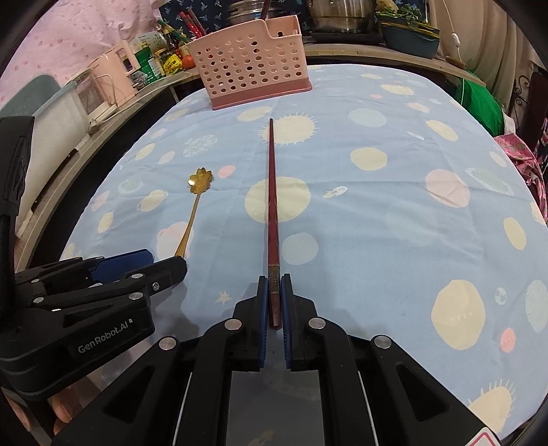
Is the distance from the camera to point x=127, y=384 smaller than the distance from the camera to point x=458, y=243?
Yes
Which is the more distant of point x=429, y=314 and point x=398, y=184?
Probably point x=398, y=184.
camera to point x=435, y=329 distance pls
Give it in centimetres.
It's 8.7cm away.
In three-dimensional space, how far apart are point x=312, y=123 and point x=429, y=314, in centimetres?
I get 22.3cm.
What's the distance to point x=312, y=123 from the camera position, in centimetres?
Roughly 22.4cm.
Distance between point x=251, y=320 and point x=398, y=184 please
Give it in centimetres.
Straight line: 14.9cm.
